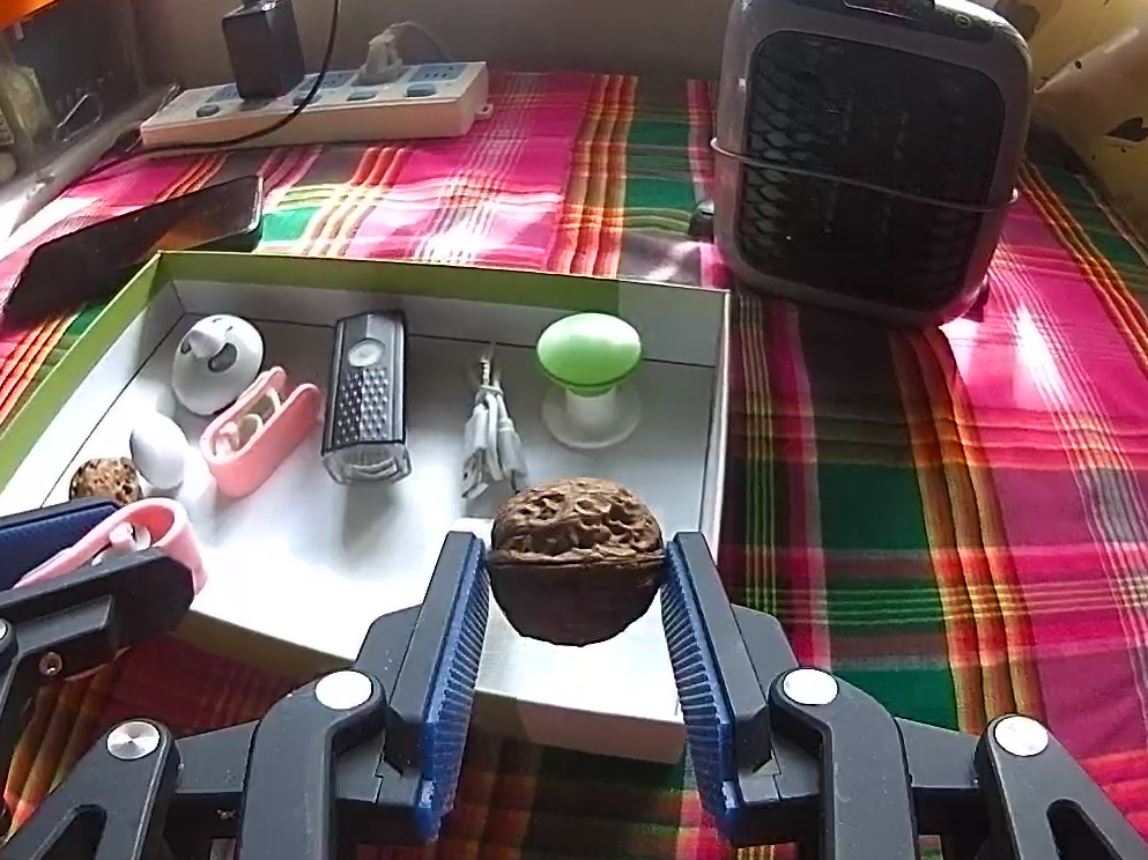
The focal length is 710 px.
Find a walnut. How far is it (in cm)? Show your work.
Location: (575, 556)
Endpoints: (489, 561), (663, 561)
Size in the image = 663 - 489 = 174 px
Actual size ≈ 2.7 cm
Depth = focal length · actual size / size in the image = 710 · 2.7 / 174 = 11.0 cm
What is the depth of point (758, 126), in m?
0.237
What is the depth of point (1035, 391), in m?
0.243
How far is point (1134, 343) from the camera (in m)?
0.261
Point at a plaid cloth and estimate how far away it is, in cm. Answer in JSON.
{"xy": [1044, 509], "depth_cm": 20.2}
